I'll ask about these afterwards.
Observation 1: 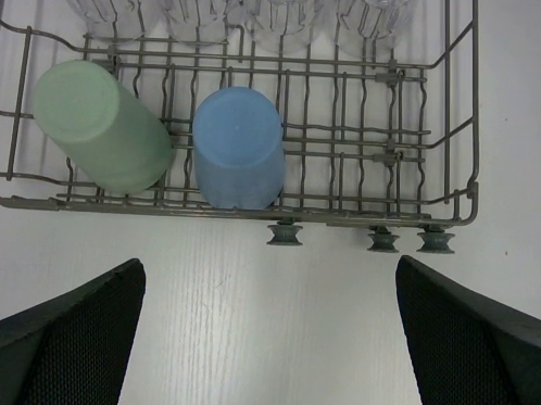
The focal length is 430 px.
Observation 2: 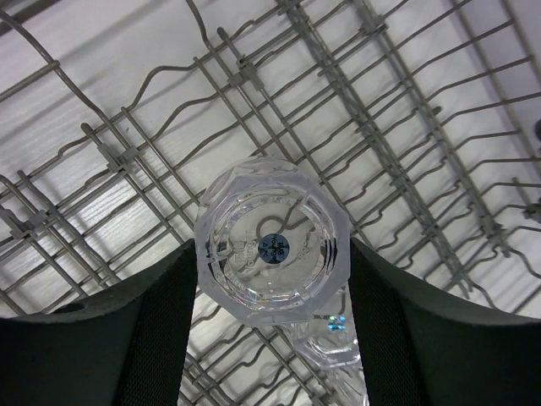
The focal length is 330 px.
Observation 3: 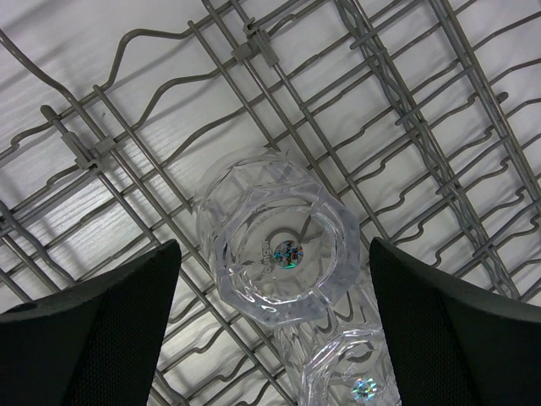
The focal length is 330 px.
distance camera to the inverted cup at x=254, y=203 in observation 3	5.3 inches.
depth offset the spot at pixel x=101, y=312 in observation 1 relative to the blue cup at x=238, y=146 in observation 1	-6.8 inches.
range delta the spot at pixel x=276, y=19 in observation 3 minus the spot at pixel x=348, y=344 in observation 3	2.4 inches.
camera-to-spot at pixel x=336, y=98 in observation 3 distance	8.9 inches.
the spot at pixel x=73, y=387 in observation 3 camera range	3.0 inches.
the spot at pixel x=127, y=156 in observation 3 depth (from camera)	8.3 inches.
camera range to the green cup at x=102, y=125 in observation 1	11.4 inches.
